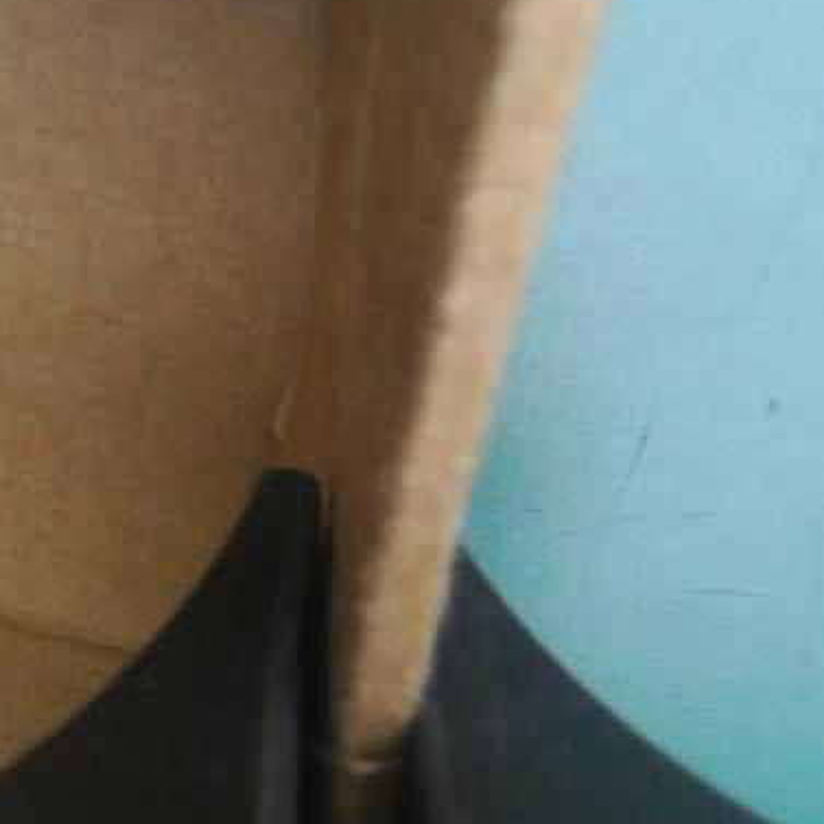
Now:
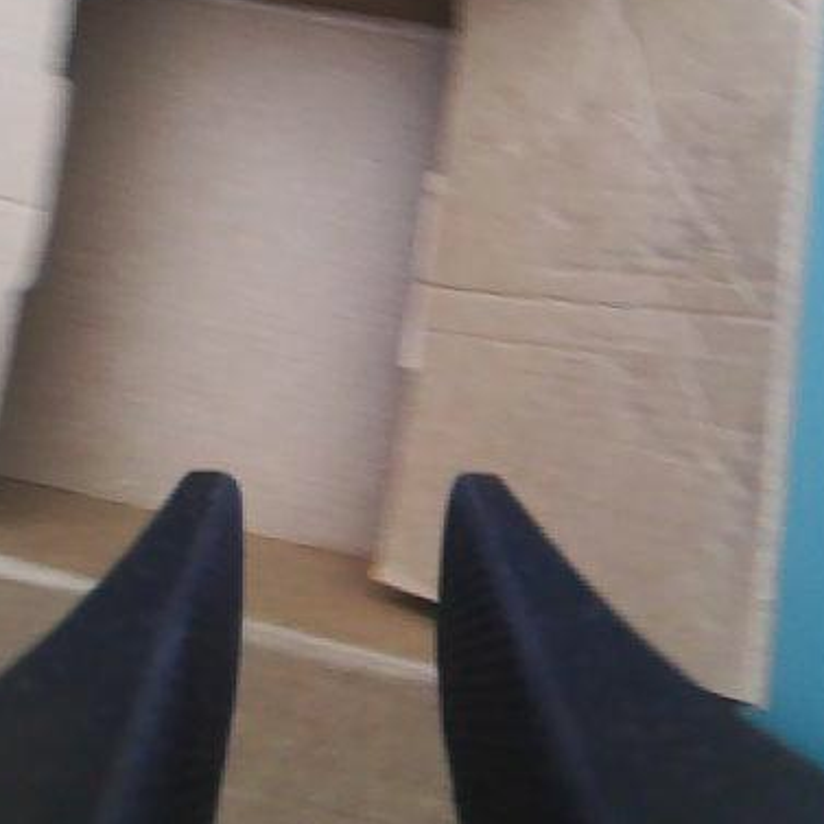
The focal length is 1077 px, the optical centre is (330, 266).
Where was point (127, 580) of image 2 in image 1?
on the gripper
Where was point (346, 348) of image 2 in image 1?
out of view
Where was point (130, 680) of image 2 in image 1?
on the gripper
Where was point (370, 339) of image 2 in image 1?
out of view
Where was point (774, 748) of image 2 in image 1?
on the gripper
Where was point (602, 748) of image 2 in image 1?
on the gripper
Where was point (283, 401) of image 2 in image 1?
out of view
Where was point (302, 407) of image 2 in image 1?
out of view
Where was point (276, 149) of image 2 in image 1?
out of view
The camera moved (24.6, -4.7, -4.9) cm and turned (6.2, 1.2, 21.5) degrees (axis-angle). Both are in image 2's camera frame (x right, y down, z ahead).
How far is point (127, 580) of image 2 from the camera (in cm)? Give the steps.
In image 1: it moves with the camera, so can't triangulate
Depth by eye ~ 9.2 cm
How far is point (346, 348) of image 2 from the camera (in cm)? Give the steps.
In image 1: out of view, so can't triangulate
Depth by eye ~ 36.0 cm
